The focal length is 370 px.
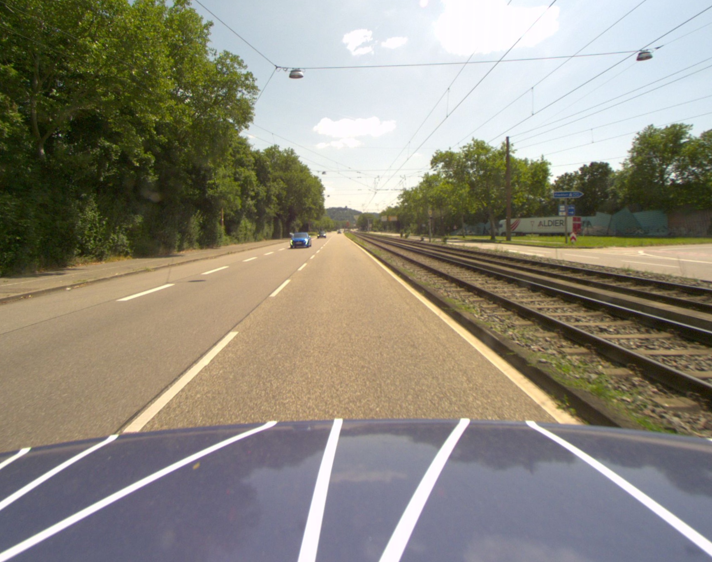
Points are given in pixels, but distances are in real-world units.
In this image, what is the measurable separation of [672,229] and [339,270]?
223 feet

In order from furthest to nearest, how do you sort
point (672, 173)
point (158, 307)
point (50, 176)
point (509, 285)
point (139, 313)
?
1. point (672, 173)
2. point (50, 176)
3. point (509, 285)
4. point (158, 307)
5. point (139, 313)

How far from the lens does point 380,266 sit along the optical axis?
16.3 metres

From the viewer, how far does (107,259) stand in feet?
62.3

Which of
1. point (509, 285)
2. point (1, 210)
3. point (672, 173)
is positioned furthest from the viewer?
point (672, 173)

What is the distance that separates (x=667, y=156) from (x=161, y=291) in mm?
76829

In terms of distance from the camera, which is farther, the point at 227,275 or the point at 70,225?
the point at 70,225

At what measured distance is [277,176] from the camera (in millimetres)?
67770

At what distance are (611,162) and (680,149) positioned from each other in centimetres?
1591

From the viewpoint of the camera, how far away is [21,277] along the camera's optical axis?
1368 centimetres

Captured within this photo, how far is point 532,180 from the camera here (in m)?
45.7

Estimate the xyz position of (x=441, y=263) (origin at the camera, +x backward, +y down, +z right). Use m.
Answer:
(-17.15, -0.84, 3.81)

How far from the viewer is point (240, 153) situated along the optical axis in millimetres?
43817

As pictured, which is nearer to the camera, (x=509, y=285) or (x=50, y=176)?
(x=509, y=285)

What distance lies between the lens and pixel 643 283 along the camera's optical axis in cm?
986

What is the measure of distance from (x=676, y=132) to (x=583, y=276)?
64.6m

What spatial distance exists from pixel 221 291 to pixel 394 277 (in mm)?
5524

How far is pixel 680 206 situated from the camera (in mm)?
58399

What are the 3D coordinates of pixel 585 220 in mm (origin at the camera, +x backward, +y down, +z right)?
(-67932, -10986, 40667)

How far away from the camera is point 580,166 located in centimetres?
7536

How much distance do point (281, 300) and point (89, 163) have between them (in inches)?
529

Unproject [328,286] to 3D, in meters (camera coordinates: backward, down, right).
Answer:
(-10.95, 0.14, -0.84)

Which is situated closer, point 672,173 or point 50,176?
point 50,176
